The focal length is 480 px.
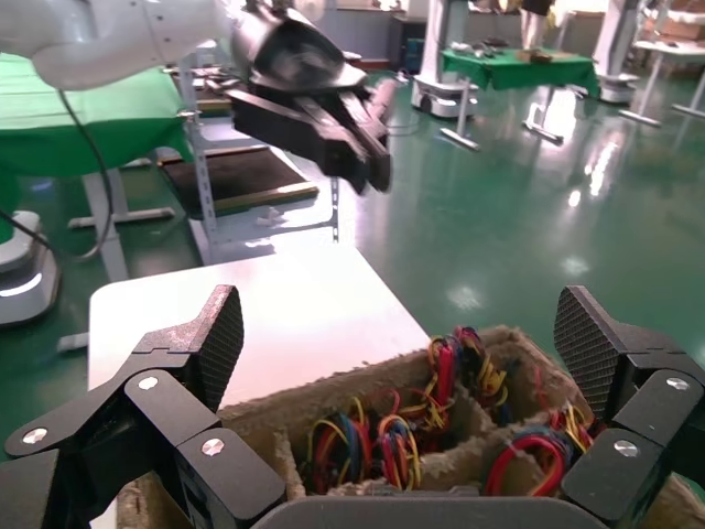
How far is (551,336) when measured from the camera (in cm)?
189.3

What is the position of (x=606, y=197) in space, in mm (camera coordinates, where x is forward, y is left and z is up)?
(3023, -1630, 427)

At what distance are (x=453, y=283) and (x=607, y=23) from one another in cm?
434.4

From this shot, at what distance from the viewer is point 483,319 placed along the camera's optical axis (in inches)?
78.27

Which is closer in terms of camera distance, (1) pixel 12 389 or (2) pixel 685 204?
(1) pixel 12 389

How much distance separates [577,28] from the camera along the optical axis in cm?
642.4

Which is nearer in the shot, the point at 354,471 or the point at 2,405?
the point at 354,471

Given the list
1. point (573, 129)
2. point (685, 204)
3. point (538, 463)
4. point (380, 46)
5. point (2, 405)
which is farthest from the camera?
point (380, 46)

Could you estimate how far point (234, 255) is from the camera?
169.0 centimetres

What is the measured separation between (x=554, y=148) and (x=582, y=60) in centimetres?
66.1

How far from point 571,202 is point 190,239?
2231 mm

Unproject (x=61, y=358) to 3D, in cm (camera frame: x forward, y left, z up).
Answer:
(162.8, 97.6, -31.7)

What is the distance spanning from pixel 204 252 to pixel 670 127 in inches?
180.85

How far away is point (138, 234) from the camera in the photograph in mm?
2326

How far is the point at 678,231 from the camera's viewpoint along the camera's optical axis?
2.696 m

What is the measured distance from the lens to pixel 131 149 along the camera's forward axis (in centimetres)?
132.2

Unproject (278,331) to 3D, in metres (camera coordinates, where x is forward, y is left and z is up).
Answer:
(0.882, 0.135, -0.122)

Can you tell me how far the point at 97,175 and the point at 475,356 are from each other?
1286 millimetres

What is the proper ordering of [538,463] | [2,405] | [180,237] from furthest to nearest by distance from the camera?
[180,237]
[2,405]
[538,463]

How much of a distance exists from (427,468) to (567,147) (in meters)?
3.949

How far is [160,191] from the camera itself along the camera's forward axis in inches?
106.84

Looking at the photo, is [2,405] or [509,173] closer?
[2,405]

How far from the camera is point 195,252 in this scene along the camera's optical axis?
7.100 feet
